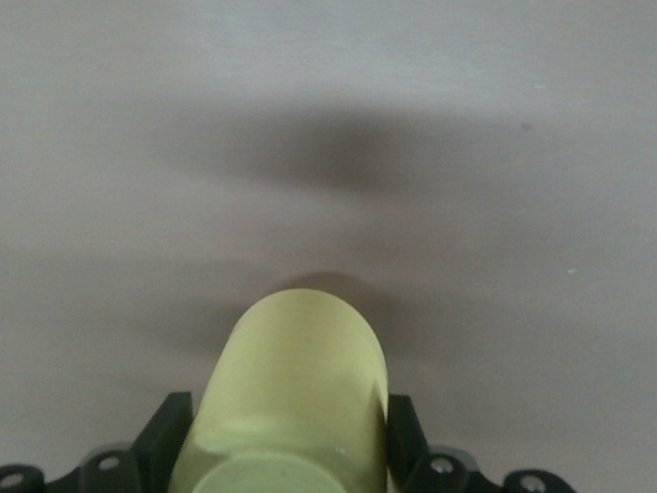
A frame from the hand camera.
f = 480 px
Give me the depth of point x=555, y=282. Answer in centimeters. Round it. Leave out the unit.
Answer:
22
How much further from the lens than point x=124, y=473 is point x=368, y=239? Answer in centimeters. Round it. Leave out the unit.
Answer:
11
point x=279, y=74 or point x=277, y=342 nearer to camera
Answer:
point x=277, y=342
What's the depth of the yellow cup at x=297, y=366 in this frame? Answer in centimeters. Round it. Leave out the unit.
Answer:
13
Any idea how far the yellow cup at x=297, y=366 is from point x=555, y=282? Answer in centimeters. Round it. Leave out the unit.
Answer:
15
